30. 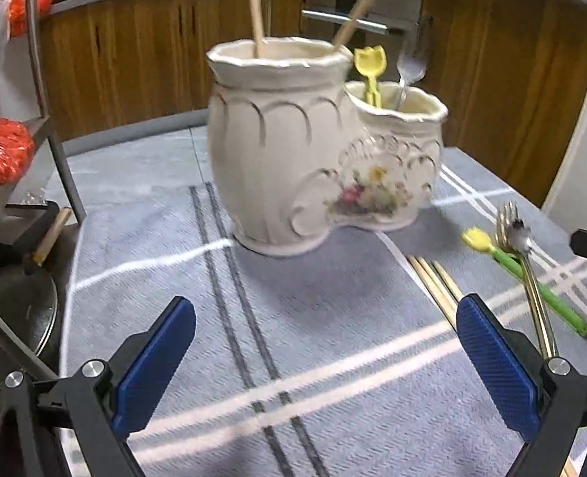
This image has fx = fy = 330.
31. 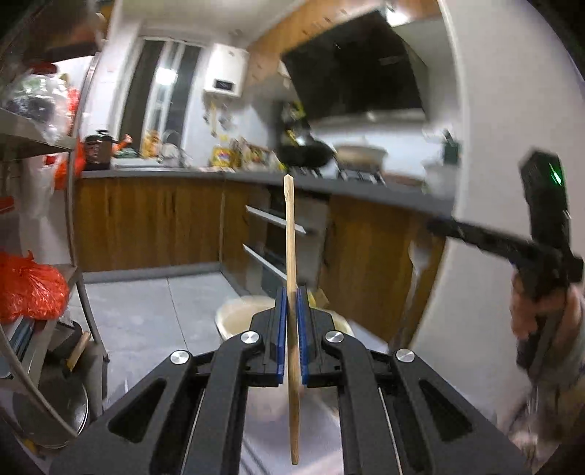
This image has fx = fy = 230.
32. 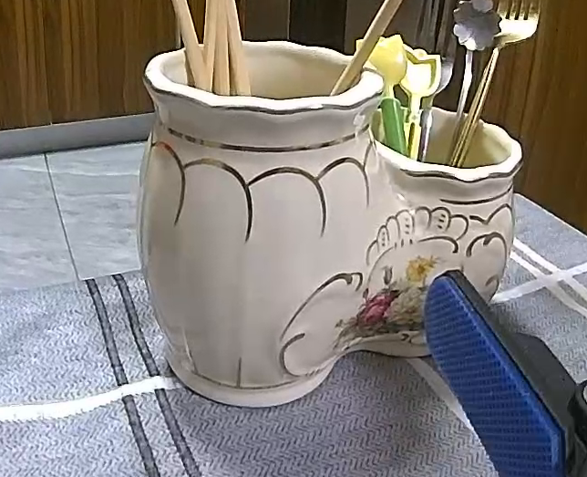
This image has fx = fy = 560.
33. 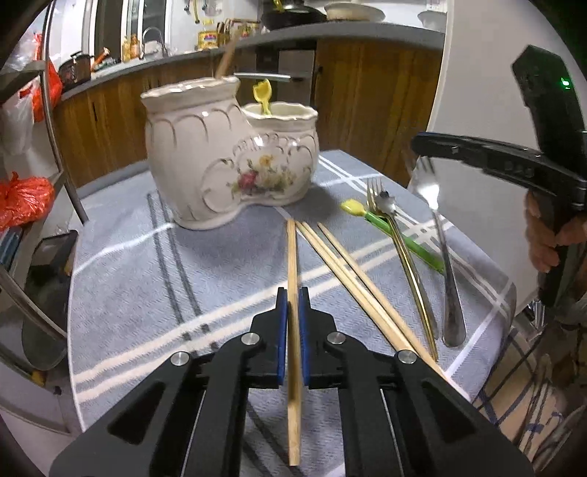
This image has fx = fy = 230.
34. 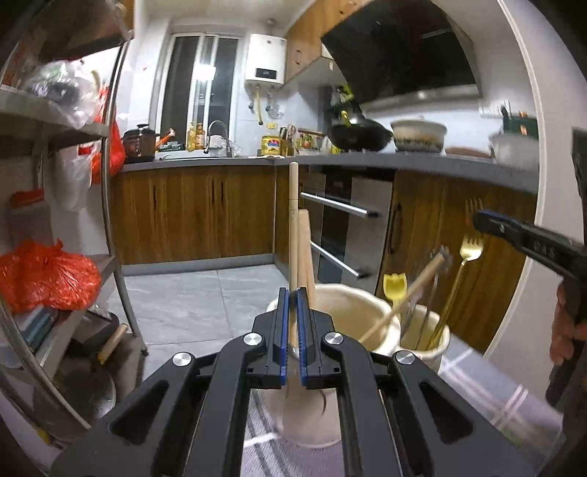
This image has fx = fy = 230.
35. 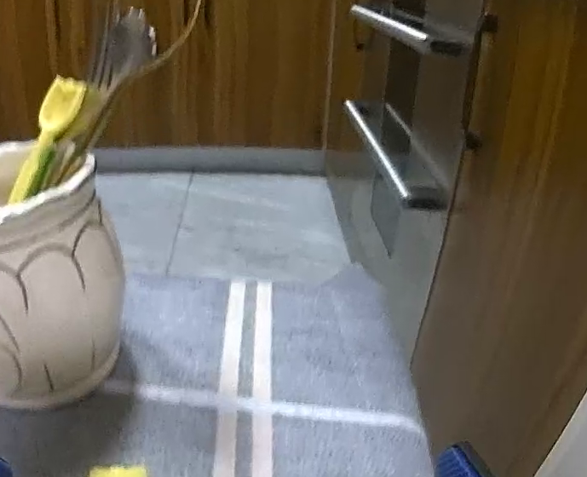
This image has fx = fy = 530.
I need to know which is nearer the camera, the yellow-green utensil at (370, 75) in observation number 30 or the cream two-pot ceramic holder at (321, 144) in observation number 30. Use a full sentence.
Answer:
Checking the yellow-green utensil at (370, 75) in observation number 30 against the cream two-pot ceramic holder at (321, 144) in observation number 30, the one with less depth is the cream two-pot ceramic holder.
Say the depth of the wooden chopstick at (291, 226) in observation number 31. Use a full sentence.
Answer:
The camera is separated from the wooden chopstick at (291, 226) in observation number 31 by 156mm.
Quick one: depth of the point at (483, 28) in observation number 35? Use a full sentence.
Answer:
Seen from the camera, the point at (483, 28) in observation number 35 lies at a depth of 498mm.
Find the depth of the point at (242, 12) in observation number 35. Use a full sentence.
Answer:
The point at (242, 12) in observation number 35 lies at roughly 1476mm from the camera.
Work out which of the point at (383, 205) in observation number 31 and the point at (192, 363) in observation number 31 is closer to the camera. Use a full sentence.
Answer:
In the depth comparison of the point at (383, 205) in observation number 31 and the point at (192, 363) in observation number 31, the closer one is the point at (192, 363) in observation number 31.
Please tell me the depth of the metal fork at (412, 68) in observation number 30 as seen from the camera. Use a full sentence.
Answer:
The distance from the camera to the metal fork at (412, 68) in observation number 30 is 232mm.
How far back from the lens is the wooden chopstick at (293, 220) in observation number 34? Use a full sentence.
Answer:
The wooden chopstick at (293, 220) in observation number 34 has a depth from the camera of 161mm.
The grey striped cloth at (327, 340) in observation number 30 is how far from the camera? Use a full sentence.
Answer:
Seen from the camera, the grey striped cloth at (327, 340) in observation number 30 lies at a depth of 181mm.
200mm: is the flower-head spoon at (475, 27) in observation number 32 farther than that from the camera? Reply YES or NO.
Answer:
YES.
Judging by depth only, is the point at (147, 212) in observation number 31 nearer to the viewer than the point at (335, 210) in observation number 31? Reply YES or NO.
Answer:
NO.
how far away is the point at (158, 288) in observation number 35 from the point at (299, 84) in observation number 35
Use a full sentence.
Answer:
The segment joining the point at (299, 84) in observation number 35 and the point at (158, 288) in observation number 35 has a length of 1417mm.
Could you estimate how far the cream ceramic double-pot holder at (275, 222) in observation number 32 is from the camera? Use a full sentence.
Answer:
Relative to the camera, the cream ceramic double-pot holder at (275, 222) in observation number 32 sits at a depth of 176mm.
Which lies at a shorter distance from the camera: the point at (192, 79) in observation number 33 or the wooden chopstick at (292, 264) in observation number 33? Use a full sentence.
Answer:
Out of the point at (192, 79) in observation number 33 and the wooden chopstick at (292, 264) in observation number 33, closest to the camera is the wooden chopstick at (292, 264) in observation number 33.
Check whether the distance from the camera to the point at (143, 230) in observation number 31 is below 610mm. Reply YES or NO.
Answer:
NO.
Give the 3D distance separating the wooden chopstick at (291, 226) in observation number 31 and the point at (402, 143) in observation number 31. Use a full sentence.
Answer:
The straight-line distance between the wooden chopstick at (291, 226) in observation number 31 and the point at (402, 143) in observation number 31 is 1162mm.
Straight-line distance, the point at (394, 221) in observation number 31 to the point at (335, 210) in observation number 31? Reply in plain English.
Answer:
Straight-line distance, the point at (394, 221) in observation number 31 to the point at (335, 210) in observation number 31: 214mm.
